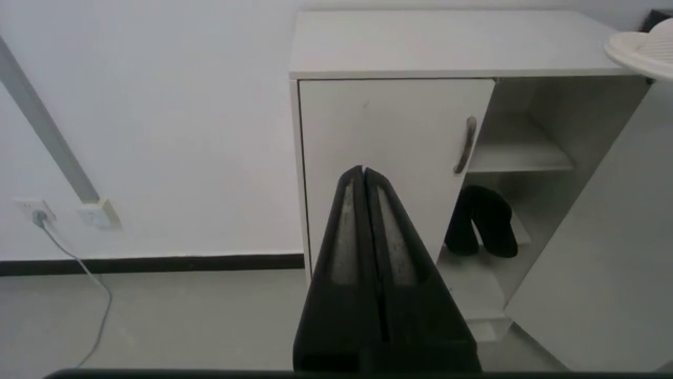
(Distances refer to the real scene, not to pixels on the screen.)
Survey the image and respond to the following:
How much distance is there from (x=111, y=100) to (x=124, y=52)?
108mm

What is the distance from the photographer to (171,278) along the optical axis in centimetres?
99.6

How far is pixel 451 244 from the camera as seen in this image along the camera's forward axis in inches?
26.90

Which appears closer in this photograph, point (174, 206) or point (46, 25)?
point (46, 25)

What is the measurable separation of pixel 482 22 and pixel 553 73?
187 mm

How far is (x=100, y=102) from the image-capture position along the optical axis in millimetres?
660

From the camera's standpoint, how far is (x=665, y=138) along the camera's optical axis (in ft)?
1.439

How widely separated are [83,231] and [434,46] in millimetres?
950

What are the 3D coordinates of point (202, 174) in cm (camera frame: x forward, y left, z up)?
(78.4, 30.3, 4.7)

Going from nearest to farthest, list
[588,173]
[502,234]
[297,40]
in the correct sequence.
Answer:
[297,40], [588,173], [502,234]

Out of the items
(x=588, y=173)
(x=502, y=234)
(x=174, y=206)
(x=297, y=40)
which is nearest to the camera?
(x=297, y=40)

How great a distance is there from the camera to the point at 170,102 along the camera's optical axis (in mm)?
667

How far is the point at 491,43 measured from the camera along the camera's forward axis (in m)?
0.446

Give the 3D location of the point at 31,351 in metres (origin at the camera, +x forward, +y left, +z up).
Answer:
(0.858, 0.763, -0.391)

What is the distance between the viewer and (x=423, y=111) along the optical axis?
0.411 metres

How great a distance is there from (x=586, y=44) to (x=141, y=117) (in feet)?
2.492

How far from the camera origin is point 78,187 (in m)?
0.777

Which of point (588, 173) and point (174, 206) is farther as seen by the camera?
point (174, 206)

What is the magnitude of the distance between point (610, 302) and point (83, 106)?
1.027 m

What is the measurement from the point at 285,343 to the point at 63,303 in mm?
632

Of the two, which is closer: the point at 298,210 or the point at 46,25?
the point at 46,25

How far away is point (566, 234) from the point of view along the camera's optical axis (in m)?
0.591

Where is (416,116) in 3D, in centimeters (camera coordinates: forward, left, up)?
(41.6, -9.9, 9.5)
